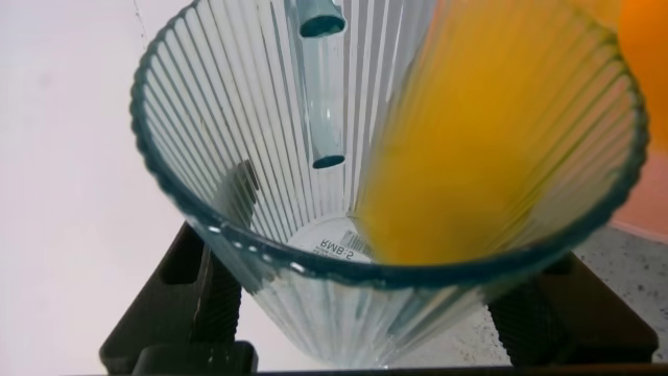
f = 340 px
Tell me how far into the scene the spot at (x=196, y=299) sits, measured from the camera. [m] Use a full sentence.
From where the picture was taken, the spot at (x=196, y=299) is about 0.070 m away.
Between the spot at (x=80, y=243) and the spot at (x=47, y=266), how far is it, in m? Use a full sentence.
The spot at (x=47, y=266) and the spot at (x=80, y=243) are 0.041 m apart.
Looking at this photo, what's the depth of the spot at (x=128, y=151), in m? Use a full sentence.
The range from the camera to the spot at (x=128, y=151) is 0.371 m.
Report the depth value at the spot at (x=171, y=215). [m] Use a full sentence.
In camera coordinates, the spot at (x=171, y=215) has a depth of 0.392 m.
